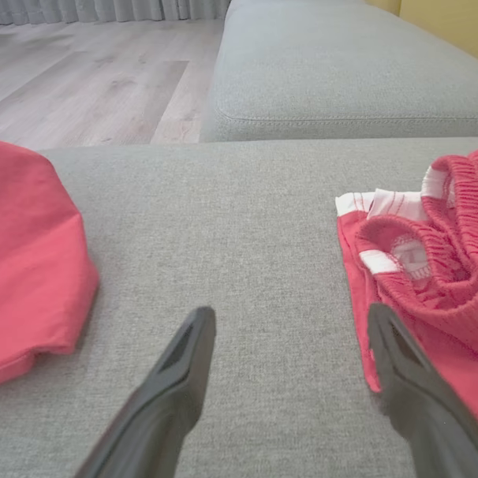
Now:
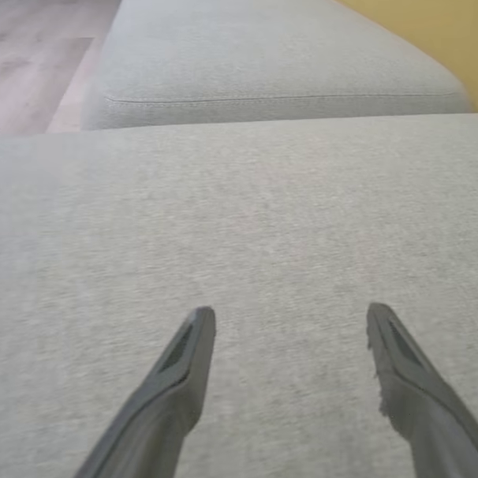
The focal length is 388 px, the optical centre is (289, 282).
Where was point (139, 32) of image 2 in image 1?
[250, 60]
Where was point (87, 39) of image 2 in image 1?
[184, 62]
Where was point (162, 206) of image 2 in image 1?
[299, 200]
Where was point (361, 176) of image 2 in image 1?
hidden
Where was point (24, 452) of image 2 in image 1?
[230, 350]
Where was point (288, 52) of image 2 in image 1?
[382, 79]
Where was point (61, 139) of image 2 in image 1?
[209, 147]
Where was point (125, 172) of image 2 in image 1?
[266, 174]
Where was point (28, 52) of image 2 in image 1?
[134, 72]
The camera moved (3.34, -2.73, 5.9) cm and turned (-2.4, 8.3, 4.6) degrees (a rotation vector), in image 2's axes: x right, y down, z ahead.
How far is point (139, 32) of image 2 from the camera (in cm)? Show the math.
Same point in image 1: (250, 60)
Lens distortion: too large to triangulate
Depth ≈ 59.7 cm
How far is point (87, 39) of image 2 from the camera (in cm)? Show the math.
Same point in image 1: (184, 62)
Lens distortion: too large to triangulate
Depth ≈ 185.5 cm
